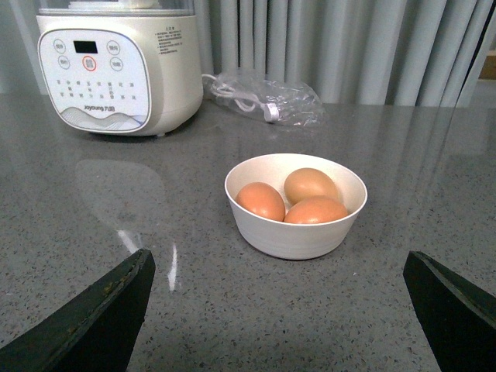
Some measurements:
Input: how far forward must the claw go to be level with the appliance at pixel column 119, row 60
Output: 0.341 metres
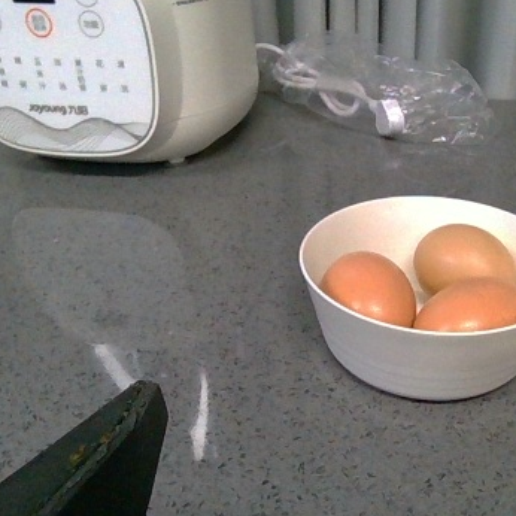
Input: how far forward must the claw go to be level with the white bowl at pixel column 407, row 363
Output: 0.103 metres
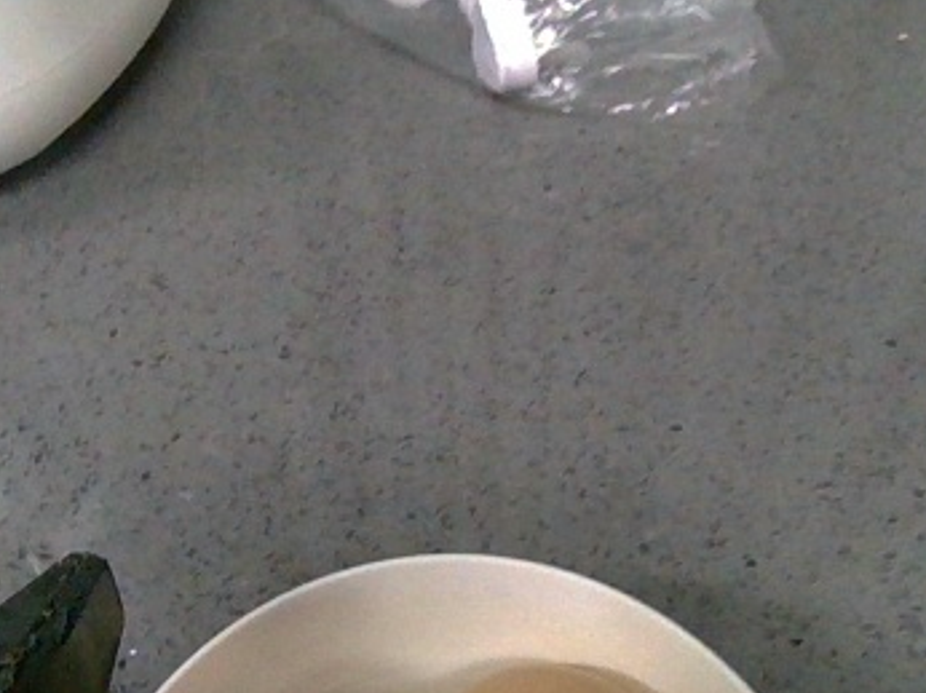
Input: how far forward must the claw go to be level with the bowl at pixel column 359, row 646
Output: 0.067 metres
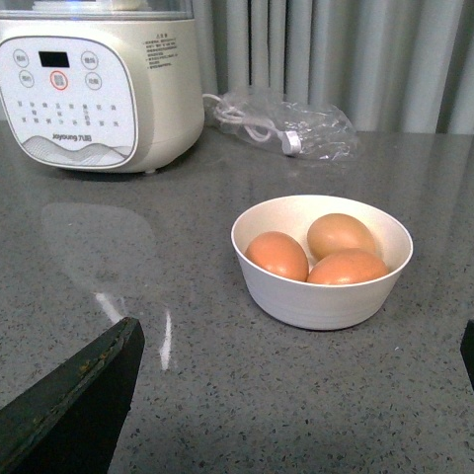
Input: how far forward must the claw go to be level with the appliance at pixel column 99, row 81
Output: 0.341 metres
